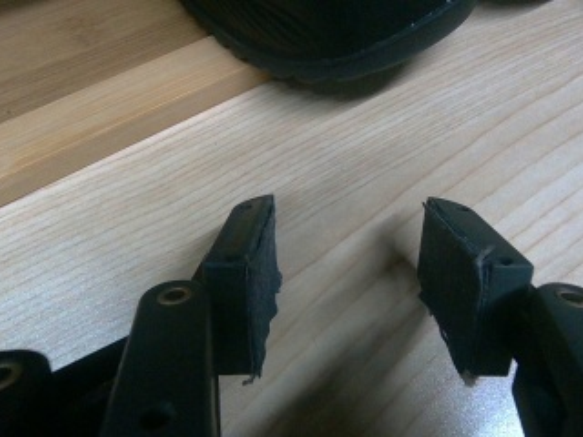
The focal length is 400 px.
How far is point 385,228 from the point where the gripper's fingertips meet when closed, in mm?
12

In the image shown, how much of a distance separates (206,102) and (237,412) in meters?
0.09

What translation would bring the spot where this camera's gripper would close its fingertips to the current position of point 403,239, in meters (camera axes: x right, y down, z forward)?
(0.016, -0.002, 0.000)

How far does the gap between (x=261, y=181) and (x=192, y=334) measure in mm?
69

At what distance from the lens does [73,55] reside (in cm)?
14.3

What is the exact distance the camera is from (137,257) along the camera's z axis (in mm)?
113

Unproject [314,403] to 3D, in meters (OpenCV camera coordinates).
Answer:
(0.006, 0.044, 0.094)

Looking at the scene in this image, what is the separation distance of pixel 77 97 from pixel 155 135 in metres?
0.03

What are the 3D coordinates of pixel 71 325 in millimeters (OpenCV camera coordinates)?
(-57, 28, 106)

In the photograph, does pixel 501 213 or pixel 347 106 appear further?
pixel 347 106

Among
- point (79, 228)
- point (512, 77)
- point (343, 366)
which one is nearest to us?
point (343, 366)

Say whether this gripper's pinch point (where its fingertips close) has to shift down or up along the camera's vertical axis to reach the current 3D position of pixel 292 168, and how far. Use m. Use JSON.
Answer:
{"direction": "up", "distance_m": 0.023}

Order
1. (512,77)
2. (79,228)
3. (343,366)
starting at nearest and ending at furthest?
1. (343,366)
2. (79,228)
3. (512,77)

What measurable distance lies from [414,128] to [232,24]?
67mm

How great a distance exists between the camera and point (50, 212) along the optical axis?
4.76 inches

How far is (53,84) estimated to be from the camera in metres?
0.14

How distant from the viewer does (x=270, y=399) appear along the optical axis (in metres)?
0.10

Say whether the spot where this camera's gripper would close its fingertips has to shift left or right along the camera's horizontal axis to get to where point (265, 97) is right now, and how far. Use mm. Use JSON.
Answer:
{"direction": "left", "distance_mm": 25}

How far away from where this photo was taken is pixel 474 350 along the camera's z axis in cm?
7.1

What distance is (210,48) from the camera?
13.5 cm

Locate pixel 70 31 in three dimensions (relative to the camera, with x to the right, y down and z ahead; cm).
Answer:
(-8.1, -6.8, 14.8)

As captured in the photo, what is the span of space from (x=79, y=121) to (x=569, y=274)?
0.15 m

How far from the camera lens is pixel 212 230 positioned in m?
0.12

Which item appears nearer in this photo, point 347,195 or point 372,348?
point 372,348

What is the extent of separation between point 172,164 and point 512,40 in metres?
0.14

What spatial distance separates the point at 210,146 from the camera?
0.13 metres
